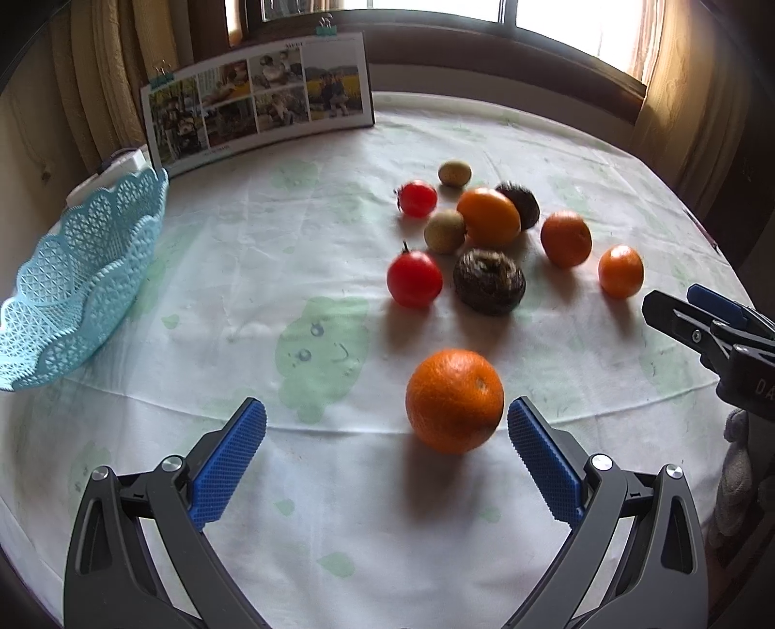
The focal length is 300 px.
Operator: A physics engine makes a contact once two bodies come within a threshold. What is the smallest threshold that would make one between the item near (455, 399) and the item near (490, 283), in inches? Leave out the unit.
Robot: 1.7
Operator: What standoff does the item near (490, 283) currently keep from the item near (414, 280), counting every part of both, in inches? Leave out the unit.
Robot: 0.4
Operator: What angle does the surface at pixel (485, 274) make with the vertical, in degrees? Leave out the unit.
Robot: 64
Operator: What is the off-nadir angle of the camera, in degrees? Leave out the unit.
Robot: 36
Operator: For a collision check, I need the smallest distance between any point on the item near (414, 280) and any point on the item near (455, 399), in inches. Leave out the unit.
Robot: 1.6
